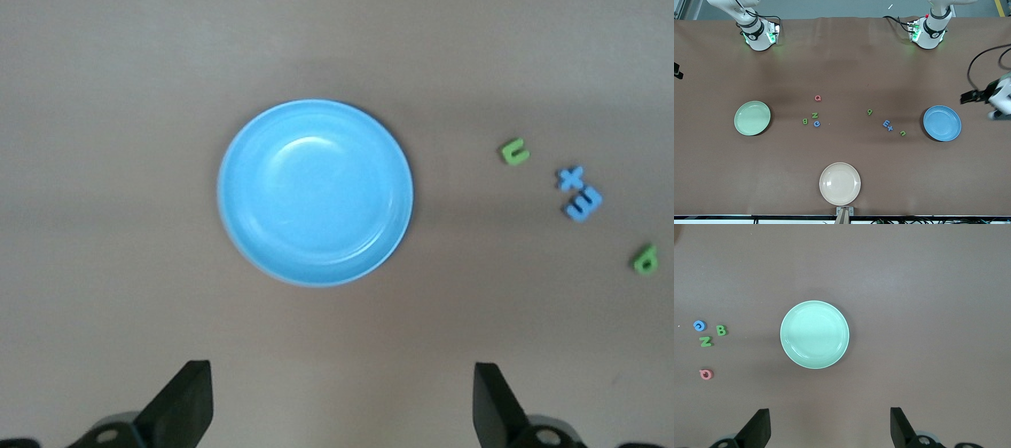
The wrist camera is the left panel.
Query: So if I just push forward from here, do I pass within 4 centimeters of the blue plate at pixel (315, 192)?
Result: No.
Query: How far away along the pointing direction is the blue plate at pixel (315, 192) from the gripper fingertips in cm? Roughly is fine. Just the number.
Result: 32
